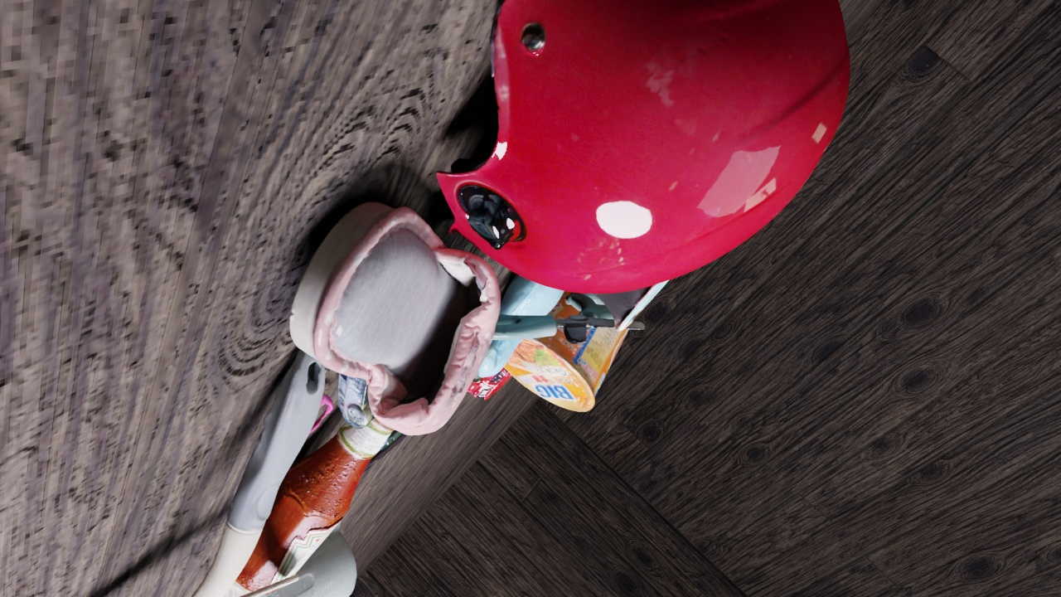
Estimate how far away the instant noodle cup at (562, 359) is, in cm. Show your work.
Opposite edges: (576, 307), (531, 392)
True size ≈ 11.4 cm
Size in the image = sqrt((576 - 531)^2 + (392 - 307)^2) = 96 px
Focal length ≈ 760 px
Distance = focal length * true size / size in the image = 760 * 11.4 / 96 = 90.2 cm
